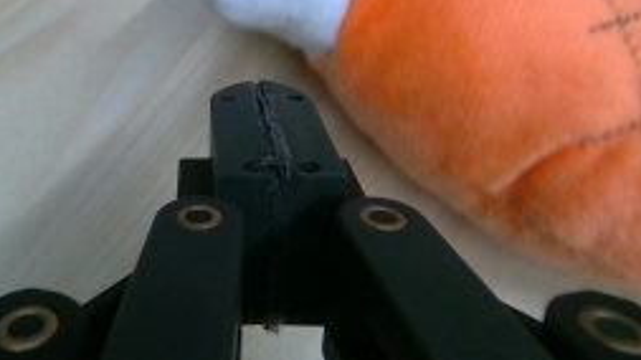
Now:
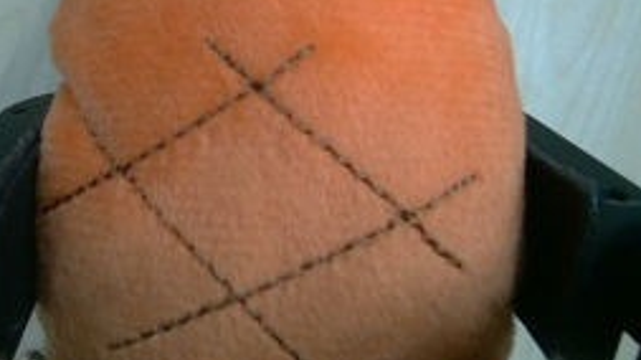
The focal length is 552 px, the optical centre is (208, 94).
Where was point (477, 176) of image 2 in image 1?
out of view
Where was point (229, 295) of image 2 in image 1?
out of view
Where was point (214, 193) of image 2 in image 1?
out of view
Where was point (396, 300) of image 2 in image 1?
out of view
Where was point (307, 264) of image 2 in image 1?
out of view
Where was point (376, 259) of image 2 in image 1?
out of view
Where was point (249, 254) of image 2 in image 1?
out of view
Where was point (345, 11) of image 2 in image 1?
out of view
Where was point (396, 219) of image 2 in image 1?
out of view
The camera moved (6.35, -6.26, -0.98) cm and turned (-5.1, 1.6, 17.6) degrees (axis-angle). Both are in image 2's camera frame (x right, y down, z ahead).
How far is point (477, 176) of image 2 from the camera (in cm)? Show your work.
In image 1: out of view, so can't triangulate
Estimated depth ≈ 6.5 cm
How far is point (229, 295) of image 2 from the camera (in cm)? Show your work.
In image 1: out of view, so can't triangulate
Estimated depth ≈ 6.4 cm
